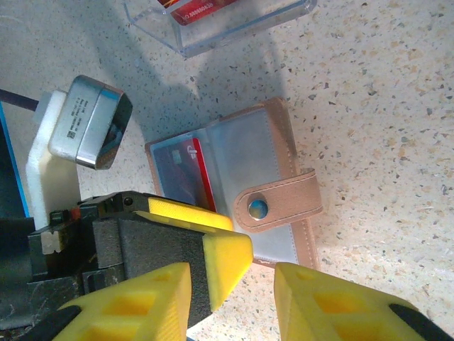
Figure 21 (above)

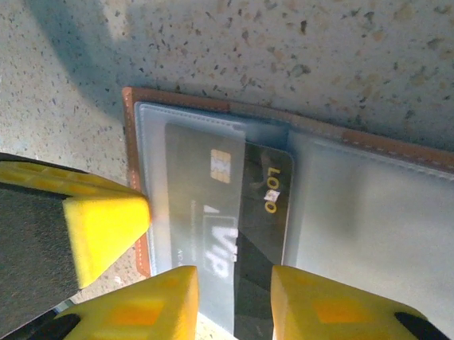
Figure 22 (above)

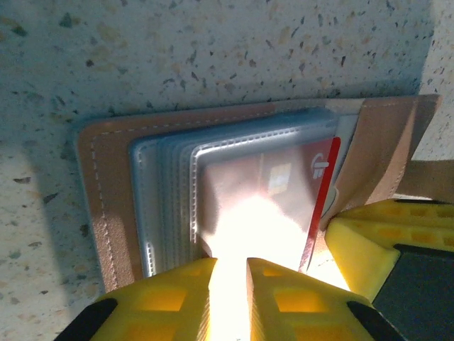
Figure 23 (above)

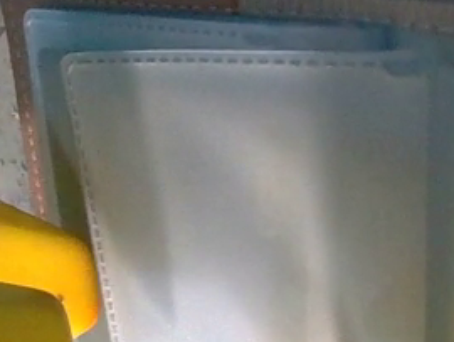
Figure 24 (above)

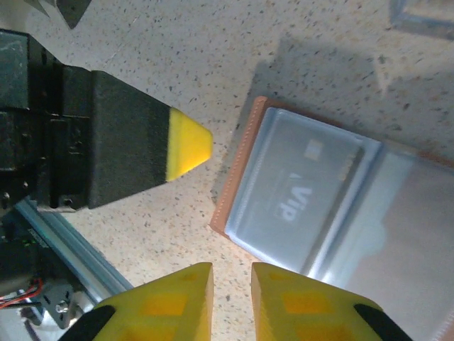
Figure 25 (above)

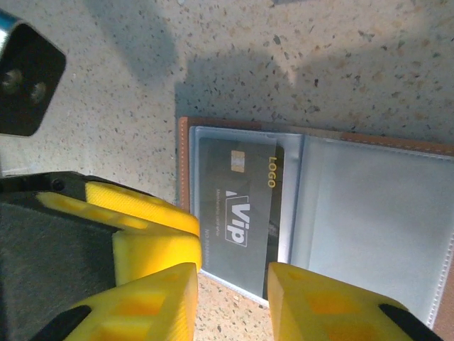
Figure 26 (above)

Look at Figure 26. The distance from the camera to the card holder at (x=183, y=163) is 0.182 metres.
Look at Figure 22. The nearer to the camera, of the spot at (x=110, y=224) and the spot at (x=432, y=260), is the spot at (x=432, y=260).
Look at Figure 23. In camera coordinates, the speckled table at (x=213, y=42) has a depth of 0.074 metres.
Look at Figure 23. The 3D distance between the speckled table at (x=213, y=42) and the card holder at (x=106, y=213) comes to 0.055 metres.
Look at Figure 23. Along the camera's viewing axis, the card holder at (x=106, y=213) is 0.076 metres out.
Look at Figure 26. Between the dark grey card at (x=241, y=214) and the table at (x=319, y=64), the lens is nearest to the table.
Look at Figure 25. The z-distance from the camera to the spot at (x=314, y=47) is 0.171 metres.
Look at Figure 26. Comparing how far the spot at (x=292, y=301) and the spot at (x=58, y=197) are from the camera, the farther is the spot at (x=58, y=197).
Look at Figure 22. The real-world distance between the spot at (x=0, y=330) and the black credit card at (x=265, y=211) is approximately 0.098 metres.
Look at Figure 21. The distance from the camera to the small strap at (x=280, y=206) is 0.153 metres.
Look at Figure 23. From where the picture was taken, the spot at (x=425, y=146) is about 0.173 metres away.
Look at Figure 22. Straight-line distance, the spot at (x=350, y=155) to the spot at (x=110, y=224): 0.090 metres.
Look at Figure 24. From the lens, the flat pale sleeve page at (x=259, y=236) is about 0.090 metres away.
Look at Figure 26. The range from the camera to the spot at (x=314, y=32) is 0.124 metres.
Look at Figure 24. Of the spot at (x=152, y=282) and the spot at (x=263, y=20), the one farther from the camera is the spot at (x=152, y=282).
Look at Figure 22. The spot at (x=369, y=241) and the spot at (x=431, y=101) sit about 0.040 metres from each other.
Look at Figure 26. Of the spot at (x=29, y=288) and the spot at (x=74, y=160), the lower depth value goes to the spot at (x=29, y=288).
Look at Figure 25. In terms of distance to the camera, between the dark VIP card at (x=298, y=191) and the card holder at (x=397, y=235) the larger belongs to the dark VIP card.
